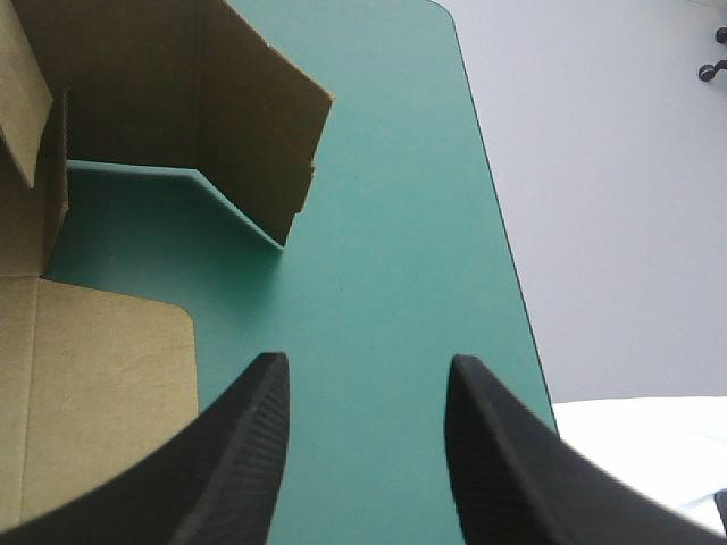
Input: how much further forward from the gripper tips to the teal-green cover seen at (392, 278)
Output: approx. 28.9 cm
Input: By how much, and which way, is the teal-green cover off to the side of the gripper?
Output: 2.1 cm to the right
